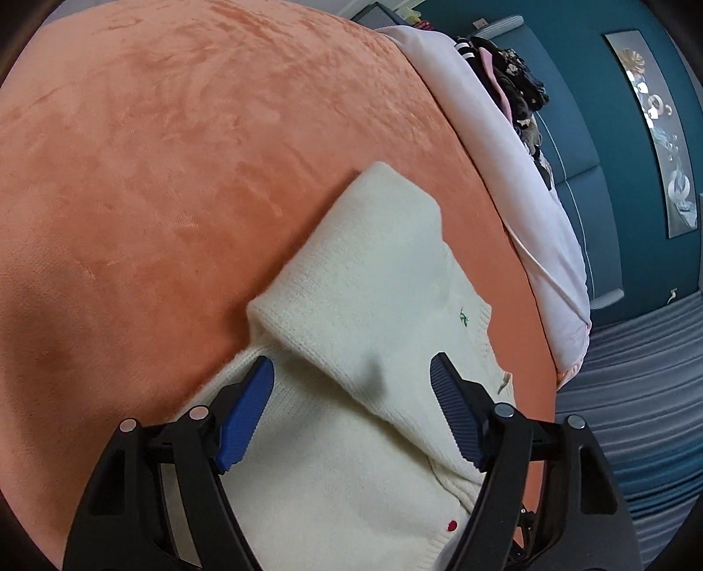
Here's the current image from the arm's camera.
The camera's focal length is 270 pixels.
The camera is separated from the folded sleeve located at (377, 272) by 158 millimetres.
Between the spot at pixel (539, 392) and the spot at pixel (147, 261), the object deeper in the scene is the spot at pixel (539, 392).
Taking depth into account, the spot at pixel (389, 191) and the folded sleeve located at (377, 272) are 75 millimetres apart.
